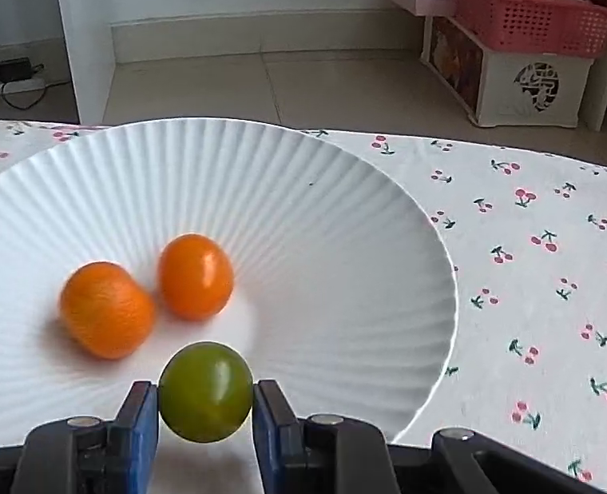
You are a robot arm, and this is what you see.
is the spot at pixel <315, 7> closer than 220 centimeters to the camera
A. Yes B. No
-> A
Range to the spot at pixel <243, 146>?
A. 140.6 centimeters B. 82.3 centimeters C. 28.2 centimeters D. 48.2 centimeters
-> C
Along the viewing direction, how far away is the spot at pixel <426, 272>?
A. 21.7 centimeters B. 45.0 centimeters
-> A
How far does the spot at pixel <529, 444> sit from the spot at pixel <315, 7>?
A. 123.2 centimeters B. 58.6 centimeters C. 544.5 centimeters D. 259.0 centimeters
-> A
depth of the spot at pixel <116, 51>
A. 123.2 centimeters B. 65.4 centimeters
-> A
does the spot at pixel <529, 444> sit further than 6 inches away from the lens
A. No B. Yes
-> B
